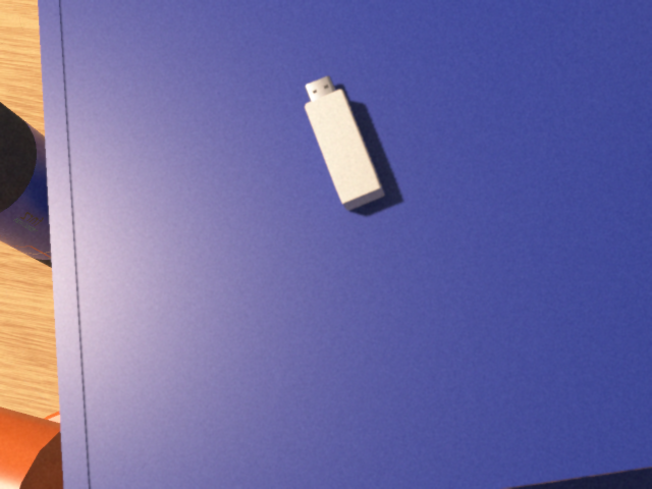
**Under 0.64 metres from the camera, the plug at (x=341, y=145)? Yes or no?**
yes

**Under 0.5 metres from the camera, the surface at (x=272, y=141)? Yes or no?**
yes

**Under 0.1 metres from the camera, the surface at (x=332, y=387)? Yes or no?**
no

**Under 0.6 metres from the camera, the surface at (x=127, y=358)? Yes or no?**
yes

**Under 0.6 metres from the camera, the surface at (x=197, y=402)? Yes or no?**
yes

